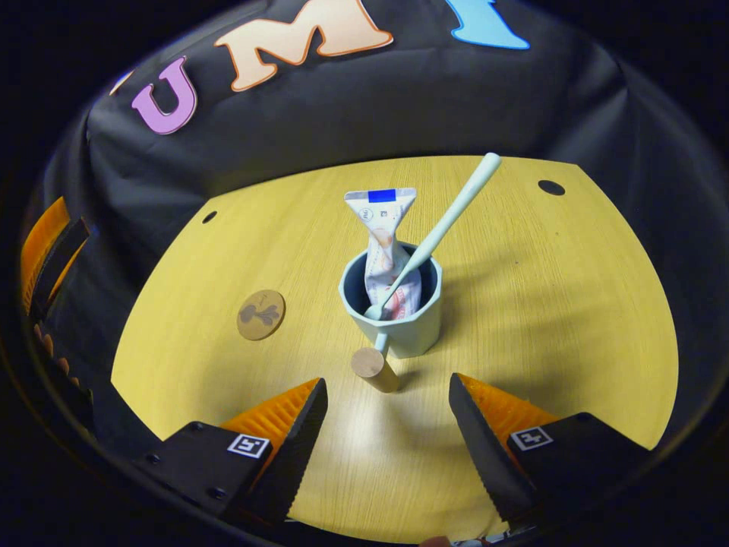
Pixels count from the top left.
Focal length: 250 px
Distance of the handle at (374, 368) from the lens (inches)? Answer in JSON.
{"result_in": 5.3}
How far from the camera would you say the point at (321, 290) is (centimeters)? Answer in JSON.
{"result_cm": 31.1}
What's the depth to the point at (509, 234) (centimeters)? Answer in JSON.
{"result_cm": 28.6}
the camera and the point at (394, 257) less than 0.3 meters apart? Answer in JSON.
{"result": true}
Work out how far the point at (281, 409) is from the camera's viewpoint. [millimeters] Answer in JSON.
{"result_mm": 102}
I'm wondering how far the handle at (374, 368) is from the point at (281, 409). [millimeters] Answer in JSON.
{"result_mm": 61}
